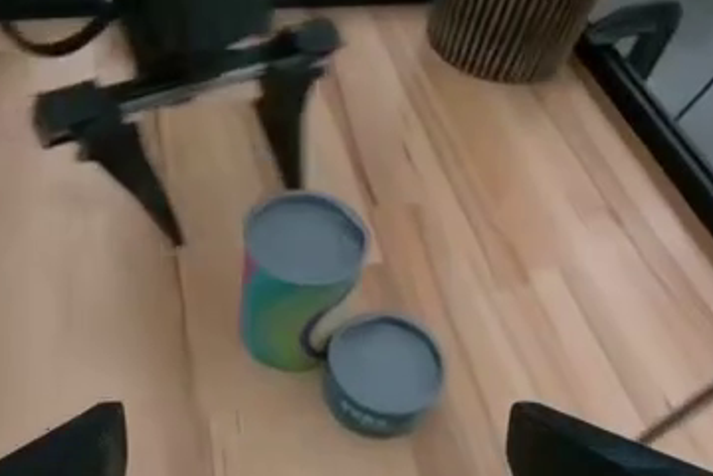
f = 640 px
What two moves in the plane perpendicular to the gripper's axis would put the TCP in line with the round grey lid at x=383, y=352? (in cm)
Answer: 5.4 right; 8.9 down
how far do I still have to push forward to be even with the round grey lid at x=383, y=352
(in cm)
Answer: 23.4
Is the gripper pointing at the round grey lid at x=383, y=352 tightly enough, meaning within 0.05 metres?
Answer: No.
